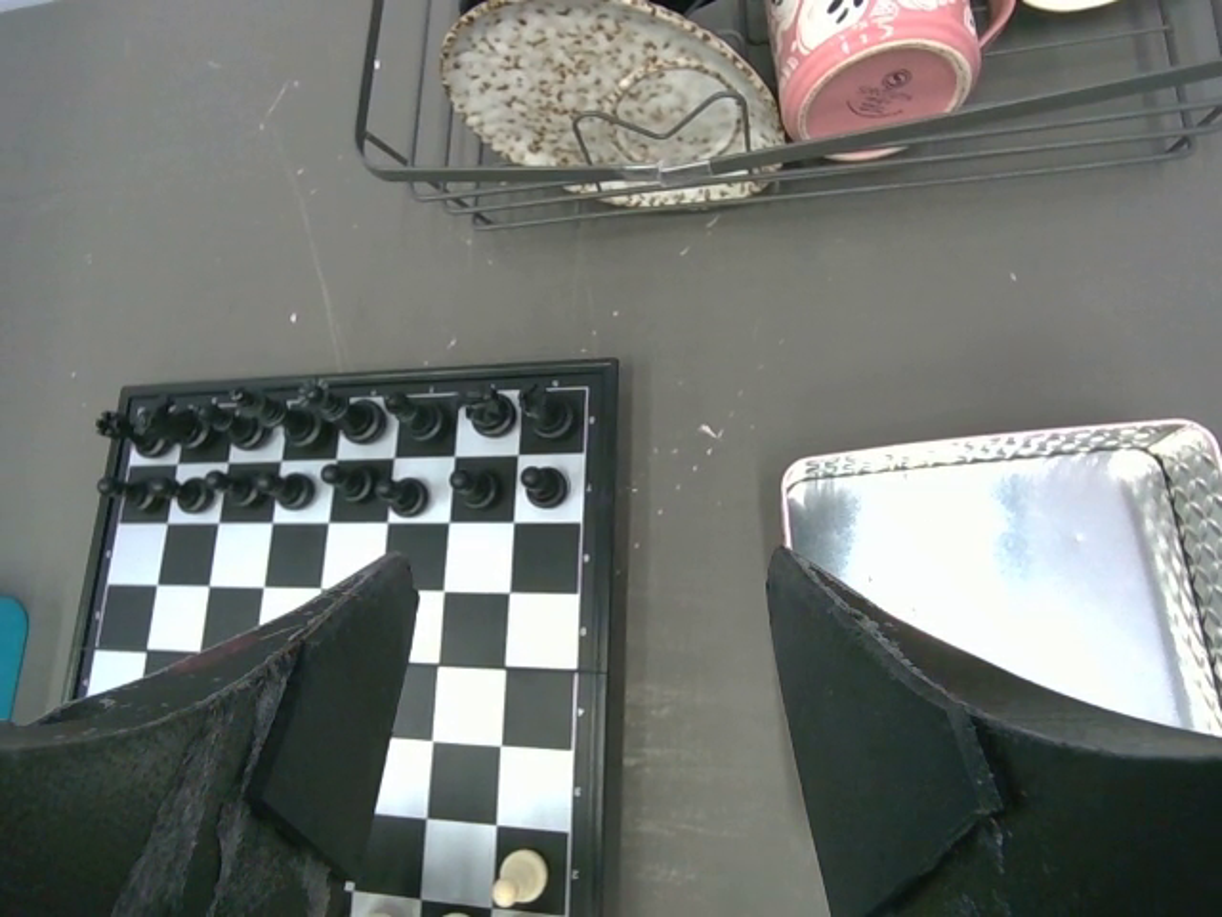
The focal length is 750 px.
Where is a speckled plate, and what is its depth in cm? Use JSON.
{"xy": [527, 65], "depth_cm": 35.0}
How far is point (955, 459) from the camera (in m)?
0.347
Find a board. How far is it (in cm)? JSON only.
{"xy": [499, 759], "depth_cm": 35.4}
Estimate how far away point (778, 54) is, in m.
0.343
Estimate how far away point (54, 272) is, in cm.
52.6
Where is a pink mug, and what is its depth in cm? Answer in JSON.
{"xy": [863, 65], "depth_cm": 31.4}
